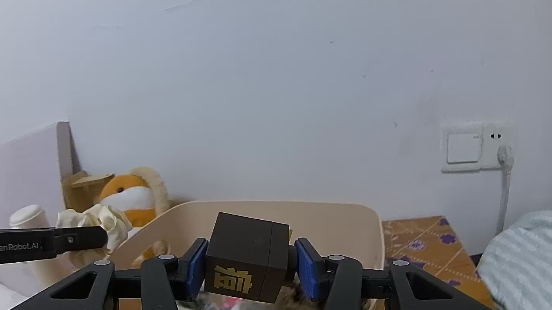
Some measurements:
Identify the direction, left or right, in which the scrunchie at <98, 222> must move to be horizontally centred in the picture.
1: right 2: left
1: right
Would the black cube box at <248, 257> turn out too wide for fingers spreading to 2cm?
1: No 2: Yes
2: Yes
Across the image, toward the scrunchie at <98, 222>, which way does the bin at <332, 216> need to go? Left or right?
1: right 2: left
2: left
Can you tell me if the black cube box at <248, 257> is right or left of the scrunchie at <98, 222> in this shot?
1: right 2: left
1: right
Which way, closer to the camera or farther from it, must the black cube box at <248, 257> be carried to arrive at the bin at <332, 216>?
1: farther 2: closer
1: farther
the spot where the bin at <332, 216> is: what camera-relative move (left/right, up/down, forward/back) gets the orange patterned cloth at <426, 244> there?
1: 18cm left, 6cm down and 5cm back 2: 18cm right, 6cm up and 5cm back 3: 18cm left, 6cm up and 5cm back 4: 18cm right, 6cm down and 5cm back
3: 18cm left, 6cm up and 5cm back
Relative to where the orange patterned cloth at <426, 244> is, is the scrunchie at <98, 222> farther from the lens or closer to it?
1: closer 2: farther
1: closer
